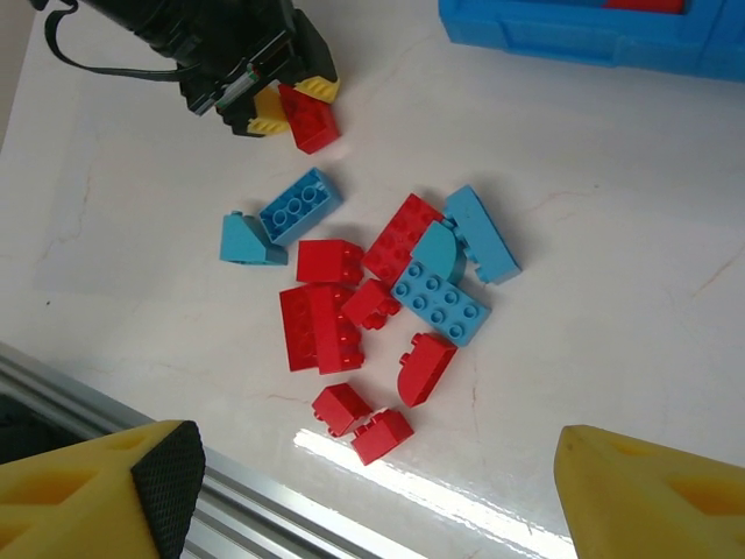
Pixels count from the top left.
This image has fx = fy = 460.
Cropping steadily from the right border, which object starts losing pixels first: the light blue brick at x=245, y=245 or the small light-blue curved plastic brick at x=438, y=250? the small light-blue curved plastic brick
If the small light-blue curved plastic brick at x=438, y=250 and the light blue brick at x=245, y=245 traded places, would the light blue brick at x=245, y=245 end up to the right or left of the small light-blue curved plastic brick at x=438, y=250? right
